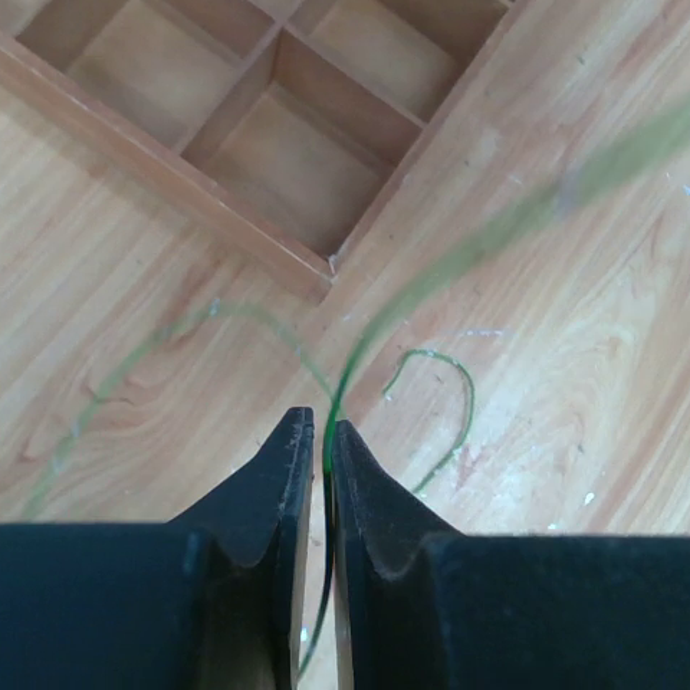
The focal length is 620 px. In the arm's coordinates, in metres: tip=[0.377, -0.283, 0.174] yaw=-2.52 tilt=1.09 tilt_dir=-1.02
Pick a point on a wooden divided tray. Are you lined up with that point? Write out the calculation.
Wooden divided tray: at (268, 104)
Where the gripper would land if it went straight down: (276, 454)
Offset right in the picture ≈ -0.013 m
Offset up in the picture ≈ 0.180 m
Picture right, in the arm's axes = (cos(yaw), sin(yaw)) = (cos(-2.52), sin(-2.52)) = (-0.813, -0.582)
Picture up, in the arm's axes = (-sin(yaw), cos(yaw)) = (0.582, -0.813)
Move = offset right * picture right + offset up * picture up = -0.013 * (-0.813, -0.582) + 0.180 * (0.582, -0.813) = (0.115, -0.139) m
Goal = tip + move = (0.377, -0.283) + (0.115, -0.139) = (0.492, -0.422) m
Length of the move = sqrt(0.115^2 + (-0.139)^2) = 0.180 m
Lined up (within 0.02 m)? 0.180 >= 0.02, so no
